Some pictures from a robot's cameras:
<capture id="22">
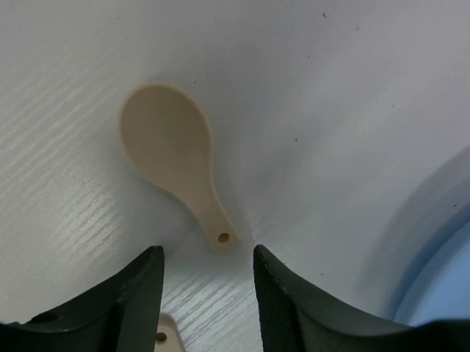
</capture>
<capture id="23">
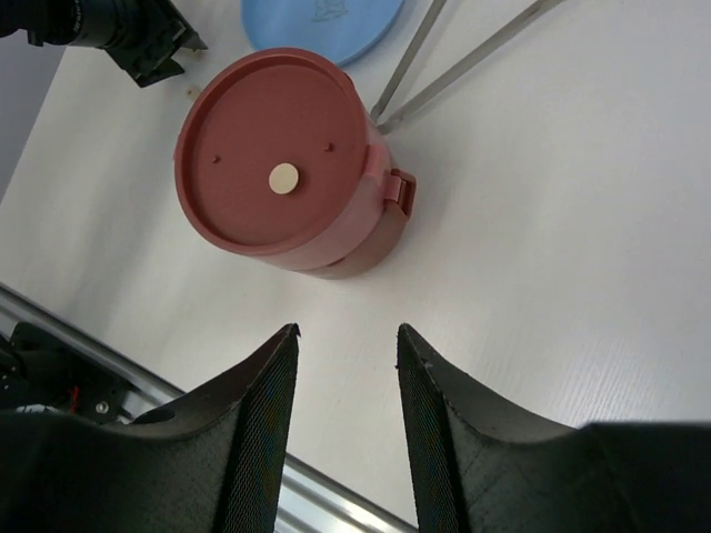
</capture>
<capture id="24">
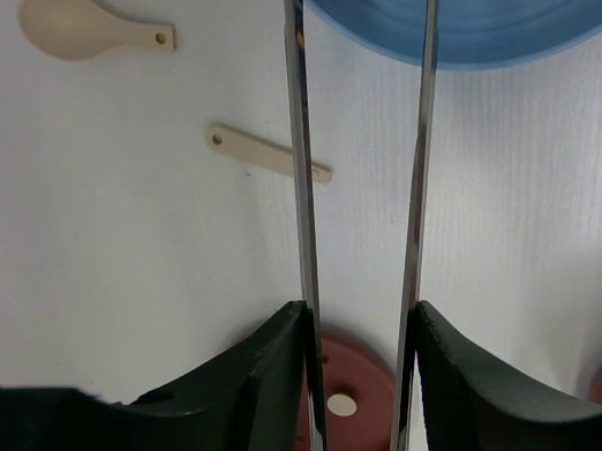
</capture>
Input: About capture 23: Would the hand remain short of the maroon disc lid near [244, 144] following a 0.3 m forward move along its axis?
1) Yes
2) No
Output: 2)
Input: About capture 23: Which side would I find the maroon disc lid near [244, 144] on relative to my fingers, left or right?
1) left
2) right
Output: 1)
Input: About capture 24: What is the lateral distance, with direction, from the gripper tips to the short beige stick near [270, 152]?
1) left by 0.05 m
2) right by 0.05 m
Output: 1)
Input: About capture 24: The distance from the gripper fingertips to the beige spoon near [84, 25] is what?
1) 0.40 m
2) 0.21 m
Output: 2)
